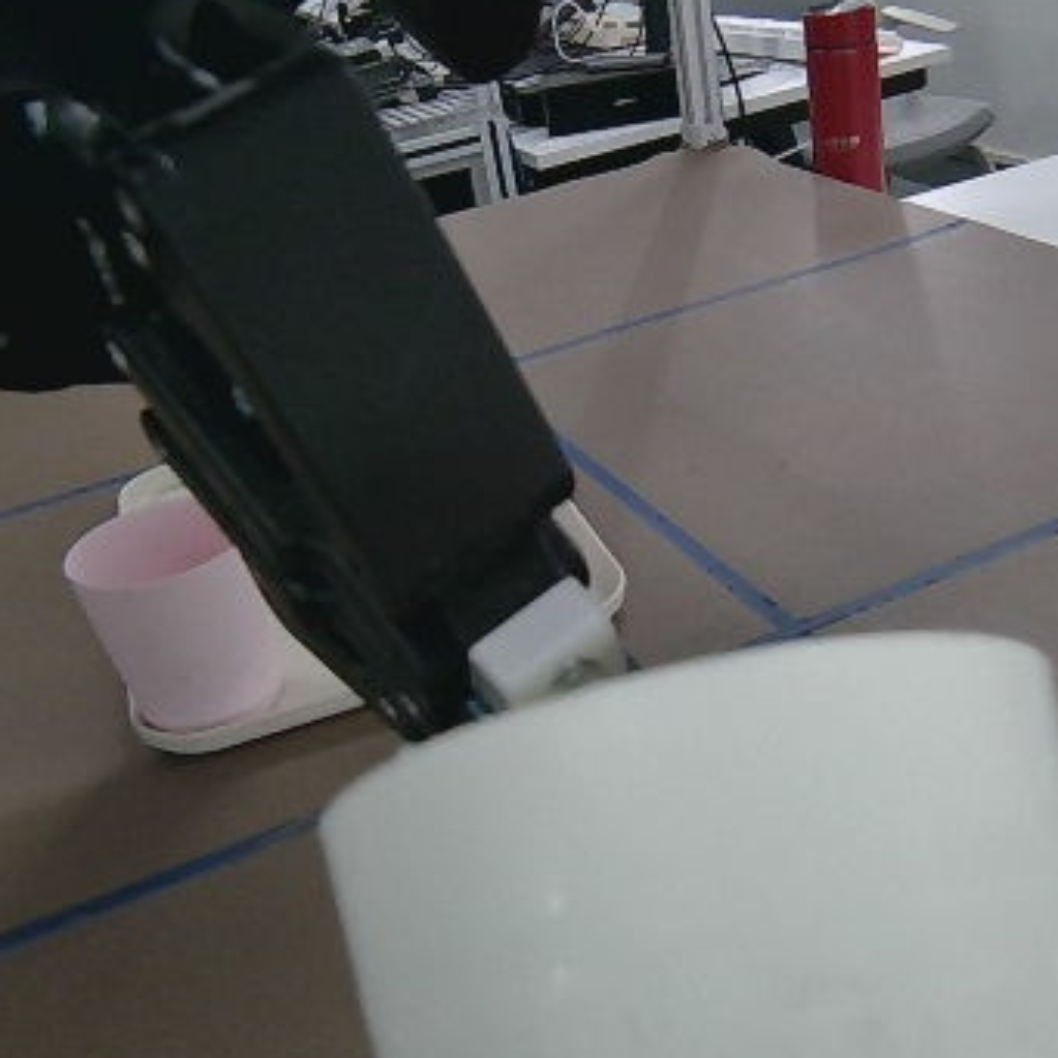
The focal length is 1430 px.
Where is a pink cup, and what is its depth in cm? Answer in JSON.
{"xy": [175, 606], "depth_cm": 56.2}
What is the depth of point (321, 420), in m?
0.186
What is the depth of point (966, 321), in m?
0.898
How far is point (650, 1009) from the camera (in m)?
0.110
